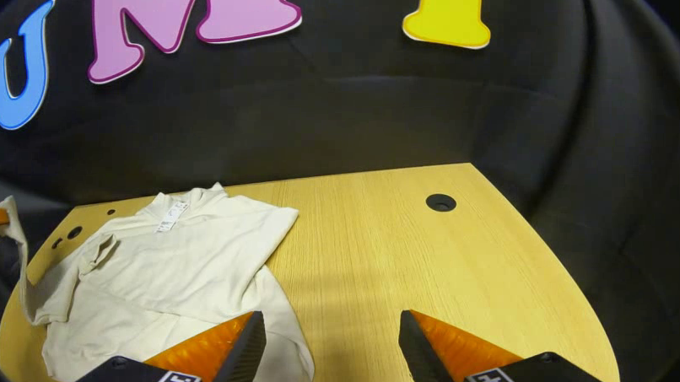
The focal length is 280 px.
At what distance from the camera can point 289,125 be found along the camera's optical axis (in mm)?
462

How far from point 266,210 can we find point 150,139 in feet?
0.93

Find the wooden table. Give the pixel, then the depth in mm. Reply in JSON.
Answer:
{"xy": [395, 261], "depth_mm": 356}

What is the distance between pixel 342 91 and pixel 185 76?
26.5cm

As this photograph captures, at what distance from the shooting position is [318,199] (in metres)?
0.50

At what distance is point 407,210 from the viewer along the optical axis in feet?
1.49

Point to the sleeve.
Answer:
(11, 217)

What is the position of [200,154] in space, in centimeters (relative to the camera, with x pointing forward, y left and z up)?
(47.7, 27.2, 8.3)

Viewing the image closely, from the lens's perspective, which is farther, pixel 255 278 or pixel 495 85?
pixel 495 85

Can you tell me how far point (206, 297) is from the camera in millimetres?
289

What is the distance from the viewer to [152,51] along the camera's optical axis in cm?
29.5

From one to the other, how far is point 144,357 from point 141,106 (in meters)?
0.45

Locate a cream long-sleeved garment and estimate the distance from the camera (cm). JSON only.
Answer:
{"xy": [168, 278], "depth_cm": 32.1}

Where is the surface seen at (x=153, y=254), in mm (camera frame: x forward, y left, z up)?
(367, 313, -118)

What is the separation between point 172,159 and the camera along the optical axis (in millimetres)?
471

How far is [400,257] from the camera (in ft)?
1.19

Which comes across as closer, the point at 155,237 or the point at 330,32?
the point at 330,32

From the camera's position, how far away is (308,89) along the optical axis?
41.4 centimetres

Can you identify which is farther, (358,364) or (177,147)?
(177,147)

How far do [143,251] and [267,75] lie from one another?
39.8cm
